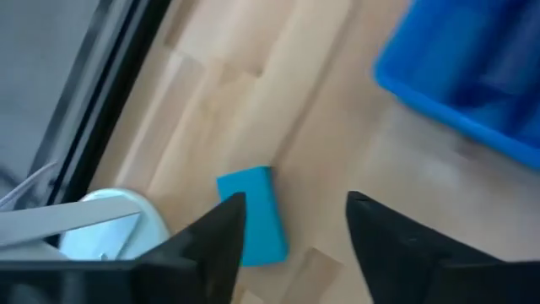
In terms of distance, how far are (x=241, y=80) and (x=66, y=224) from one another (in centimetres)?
14.0

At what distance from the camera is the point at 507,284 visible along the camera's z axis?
4.2 centimetres

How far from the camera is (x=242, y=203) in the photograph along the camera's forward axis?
9.5 cm

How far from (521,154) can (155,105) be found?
0.740 ft

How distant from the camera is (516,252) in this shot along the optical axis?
5.99 inches

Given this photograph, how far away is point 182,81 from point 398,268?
0.636 feet

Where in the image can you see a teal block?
(251,216)

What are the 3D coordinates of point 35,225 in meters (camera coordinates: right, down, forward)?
(-0.123, 0.037, 0.140)

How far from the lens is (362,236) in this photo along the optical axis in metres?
0.090

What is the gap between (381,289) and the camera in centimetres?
7.9

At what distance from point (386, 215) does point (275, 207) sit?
107 millimetres

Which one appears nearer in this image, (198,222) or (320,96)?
(198,222)

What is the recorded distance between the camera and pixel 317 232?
182mm

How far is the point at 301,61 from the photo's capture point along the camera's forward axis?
0.613 feet

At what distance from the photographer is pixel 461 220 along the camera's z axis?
160 millimetres

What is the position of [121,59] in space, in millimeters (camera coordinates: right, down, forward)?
(-117, -73, 209)

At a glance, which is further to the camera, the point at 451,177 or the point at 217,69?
the point at 217,69

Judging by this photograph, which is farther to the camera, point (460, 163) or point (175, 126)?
point (175, 126)
